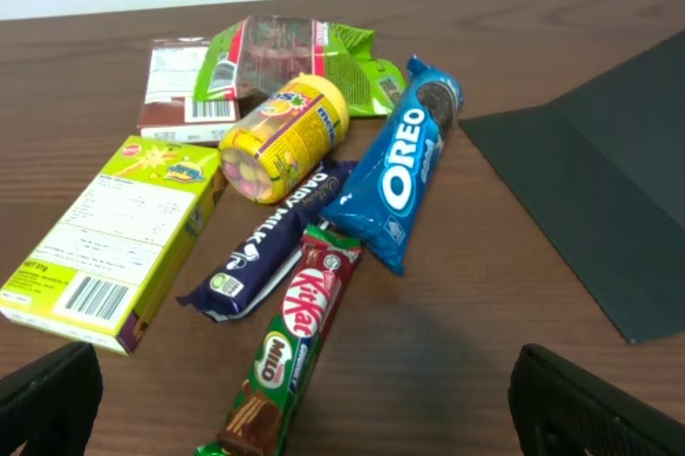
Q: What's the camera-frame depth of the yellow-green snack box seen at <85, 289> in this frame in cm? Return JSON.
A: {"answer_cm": 23.9}
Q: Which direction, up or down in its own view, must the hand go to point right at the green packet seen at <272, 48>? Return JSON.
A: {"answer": "up"}
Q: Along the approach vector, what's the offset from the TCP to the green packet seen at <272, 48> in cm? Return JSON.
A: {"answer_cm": 34.7}
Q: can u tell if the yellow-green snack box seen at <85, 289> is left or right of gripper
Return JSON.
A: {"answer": "left"}
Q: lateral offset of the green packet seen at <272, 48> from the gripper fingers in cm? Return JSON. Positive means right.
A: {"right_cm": -2.6}
